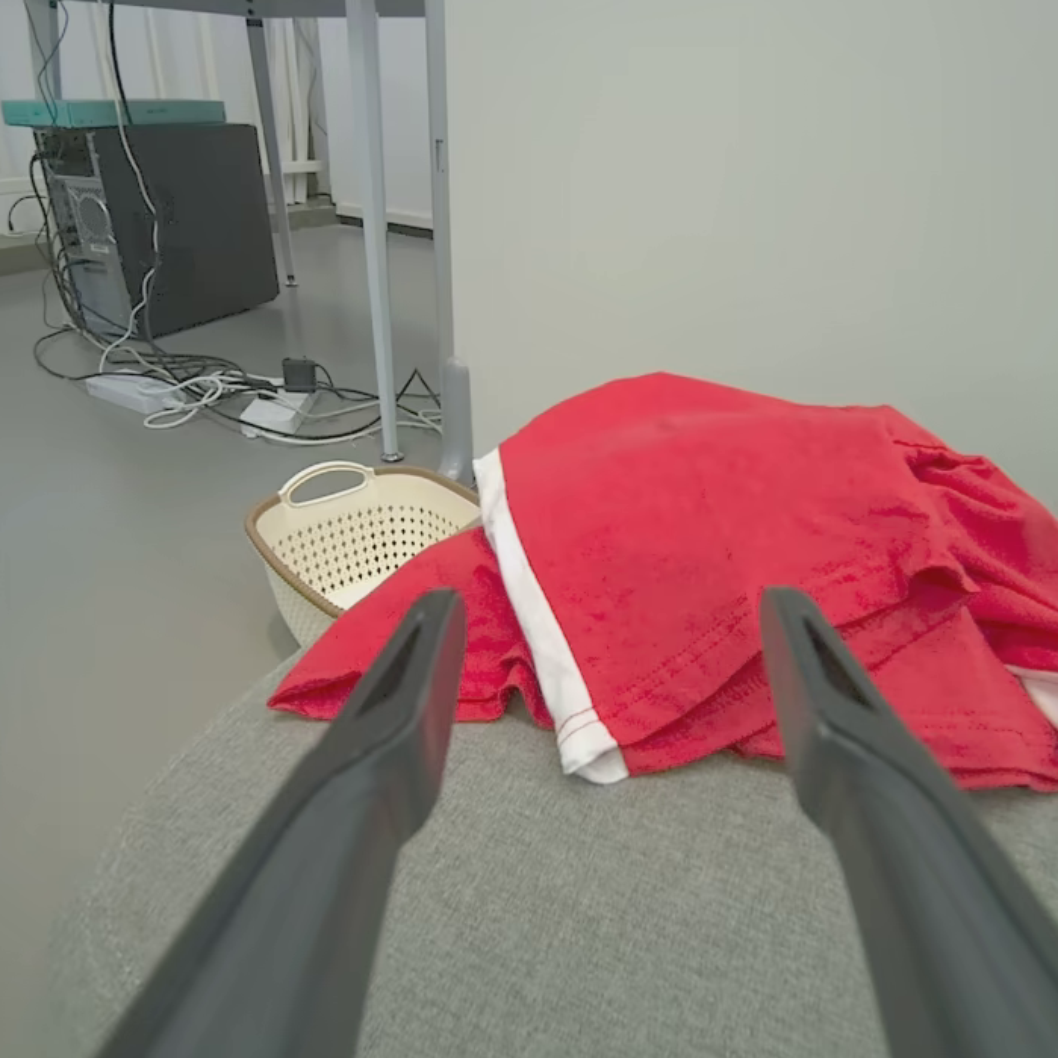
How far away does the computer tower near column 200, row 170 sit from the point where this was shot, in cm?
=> 147.6 centimetres
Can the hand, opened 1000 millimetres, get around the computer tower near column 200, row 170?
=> yes
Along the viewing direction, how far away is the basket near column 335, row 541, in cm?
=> 88.9 centimetres
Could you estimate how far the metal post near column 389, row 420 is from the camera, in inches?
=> 49.5 inches
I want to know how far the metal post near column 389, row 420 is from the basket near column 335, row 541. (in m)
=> 0.429 metres
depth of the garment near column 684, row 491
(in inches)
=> 10.9 inches
